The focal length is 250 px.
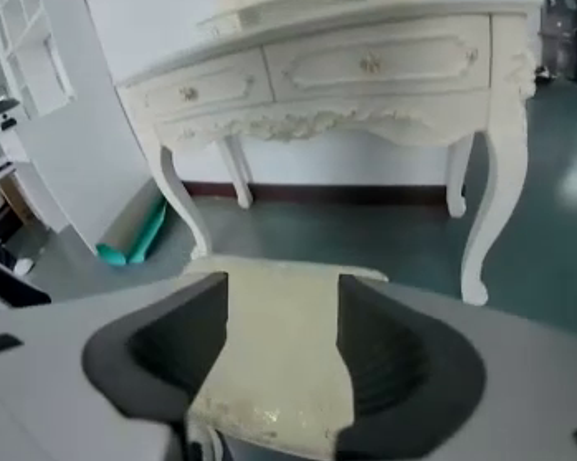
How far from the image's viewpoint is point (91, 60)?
0.852 metres

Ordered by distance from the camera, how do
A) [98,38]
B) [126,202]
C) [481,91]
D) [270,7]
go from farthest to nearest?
1. [126,202]
2. [98,38]
3. [270,7]
4. [481,91]

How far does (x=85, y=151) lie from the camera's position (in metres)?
1.001

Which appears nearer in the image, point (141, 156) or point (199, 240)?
point (199, 240)

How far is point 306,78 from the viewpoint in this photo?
37.9cm

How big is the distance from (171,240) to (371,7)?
1.181 meters

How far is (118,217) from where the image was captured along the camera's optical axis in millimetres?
1192

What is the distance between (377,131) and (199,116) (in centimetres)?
39.8

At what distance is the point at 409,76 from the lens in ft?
1.004

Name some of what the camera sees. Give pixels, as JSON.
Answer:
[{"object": "stool", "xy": [276, 399]}]

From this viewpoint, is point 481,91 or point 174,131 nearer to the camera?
point 481,91

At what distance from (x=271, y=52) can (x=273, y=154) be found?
0.702 metres

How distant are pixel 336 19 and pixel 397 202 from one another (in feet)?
2.813

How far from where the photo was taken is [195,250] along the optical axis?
104.7 centimetres

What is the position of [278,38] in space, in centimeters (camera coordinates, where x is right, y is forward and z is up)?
(-1.7, 33.0, 31.3)

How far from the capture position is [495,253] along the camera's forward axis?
721mm

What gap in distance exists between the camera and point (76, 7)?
0.655 m

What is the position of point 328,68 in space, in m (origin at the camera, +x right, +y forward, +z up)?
(0.068, 0.349, 0.264)
